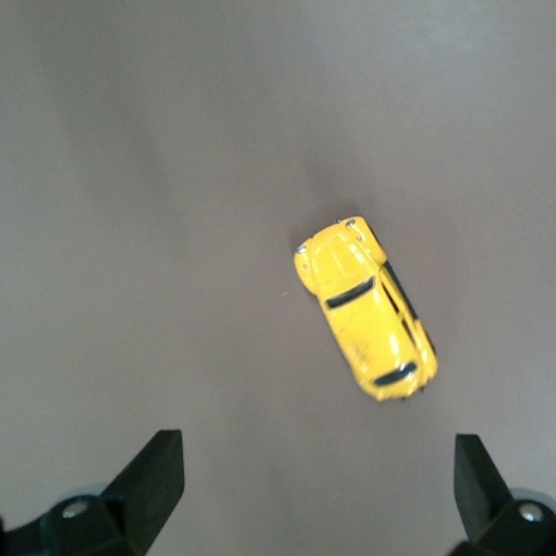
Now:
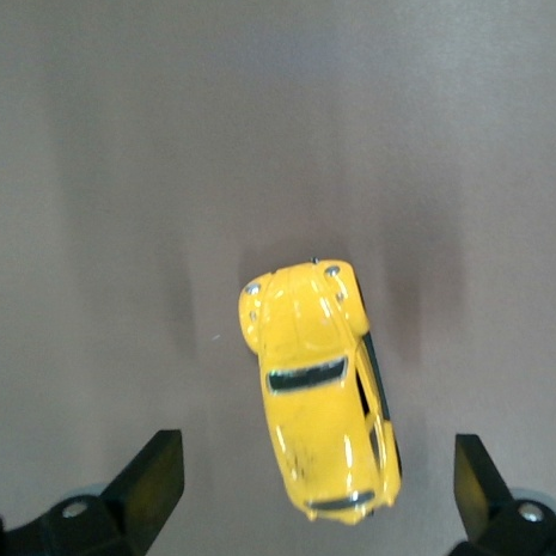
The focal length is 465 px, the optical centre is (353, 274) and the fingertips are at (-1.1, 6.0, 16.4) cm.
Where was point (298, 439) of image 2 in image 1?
[354, 335]
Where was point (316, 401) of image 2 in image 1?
[359, 307]
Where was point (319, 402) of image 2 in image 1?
[362, 307]
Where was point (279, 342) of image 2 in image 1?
[327, 278]
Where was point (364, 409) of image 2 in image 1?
[394, 308]
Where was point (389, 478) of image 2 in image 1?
[426, 355]
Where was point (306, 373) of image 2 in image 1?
[349, 292]
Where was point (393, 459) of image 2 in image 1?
[427, 344]
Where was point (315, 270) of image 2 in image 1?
[339, 226]
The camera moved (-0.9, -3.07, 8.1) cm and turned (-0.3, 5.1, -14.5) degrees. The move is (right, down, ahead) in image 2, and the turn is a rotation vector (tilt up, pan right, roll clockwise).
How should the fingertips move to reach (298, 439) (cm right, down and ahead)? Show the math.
Match in image 1: (354, 335)
Lens distortion: small
With the camera's turn undone = (354, 335) rotated by (0.3, -5.1, 14.5) degrees = (298, 326)
Disparity in y = 326 − 439 = -113 px
Pixels from centre = 326 − 274 = 52 px
Depth = (focal length × move down − pixels from centre × move ahead) / disparity = (465 × (-3.07) − 52 × 8.1) / (-113) = (-1427.55 − 421.2) / (-113) = -1848.75 / (-113) = 16.4 cm
Right of the camera = (x − centre x) × depth / focal length = (298 − 353) × 16.4 / 465 = -1.9 cm
Down from the camera = (y − centre y) × depth / focal length = (439 − 274) × 16.4 / 465 = 5.8 cm
From the fingertips = (right, down, depth) − fingertips = (-1.9, 5.8, 16.4) − (-1.1, 6.0, 16.4) = (-0.8, -0.2, 0.0) cm
Between the fingers? yes
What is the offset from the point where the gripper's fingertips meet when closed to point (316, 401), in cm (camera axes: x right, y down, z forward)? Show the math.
Match in image 1: (359, 307)
Lens distortion: small
With the camera's turn undone = (359, 307) rotated by (0.3, -5.1, 14.5) degrees = (310, 300)
Disparity in y = 300 − 401 = -101 px
Pixels from centre = 300 − 274 = 26 px
Depth = (focal length × move down − pixels from centre × move ahead) / disparity = (465 × (-3.07) − 26 × 8.1) / (-101) = (-1427.55 − 210.6) / (-101) = -1638.15 / (-101) = 16.2 cm
Right of the camera = (x − centre x) × depth / focal length = (316 − 353) × 16.2 / 465 = -1.3 cm
Down from the camera = (y − centre y) × depth / focal length = (401 − 274) × 16.2 / 465 = 4.4 cm
From the fingertips = (right, down, depth) − fingertips = (-1.3, 4.4, 16.2) − (-1.1, 6.0, 16.4) = (-0.2, -1.6, -0.2) cm
Between the fingers? maybe
